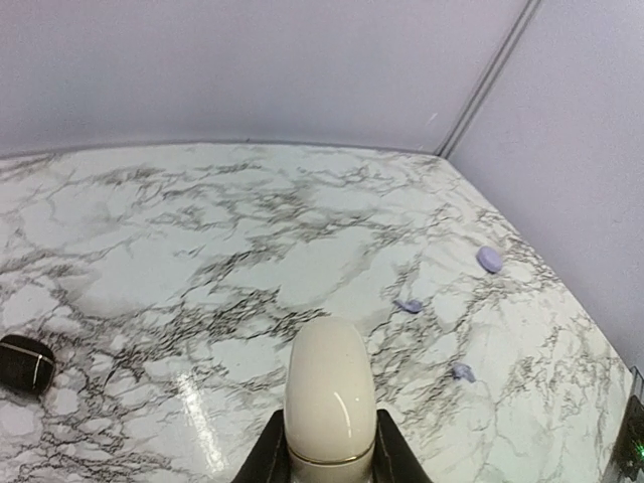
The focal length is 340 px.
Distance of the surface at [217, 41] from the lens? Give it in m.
0.40 metres.
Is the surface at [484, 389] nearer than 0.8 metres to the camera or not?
Yes.
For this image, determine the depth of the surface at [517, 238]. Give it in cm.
65 centimetres.
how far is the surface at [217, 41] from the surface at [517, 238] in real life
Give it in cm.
67 centimetres.
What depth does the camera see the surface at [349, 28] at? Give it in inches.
19 inches.
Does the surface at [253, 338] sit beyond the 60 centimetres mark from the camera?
No.
